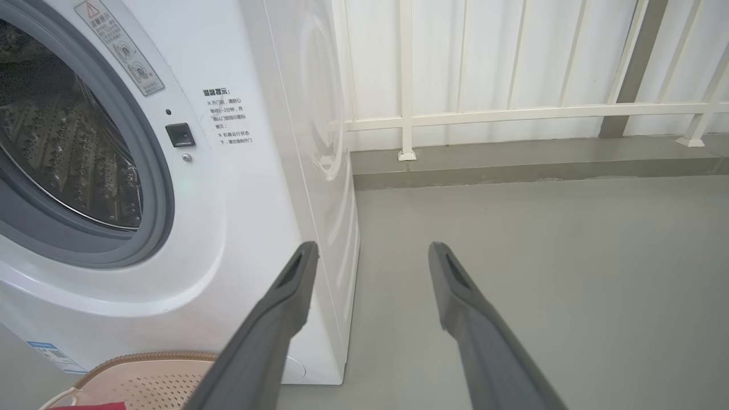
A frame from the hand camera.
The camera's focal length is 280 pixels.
[request] From where this photo was taken, how far away is the white railing near (512, 108)?
[reply] approx. 108.3 cm
[request] Compute the norm of the vector from the white railing near (512, 108) to the spot at (562, 158).
[reply] approx. 27.1 cm
[request] Quick check: how far is the spot at (380, 355) from the spot at (189, 280)?
[reply] approx. 37.0 cm
[request] Is it the case that the spot at (562, 158) lies farther from the camera than the spot at (293, 79)?
[reply] yes
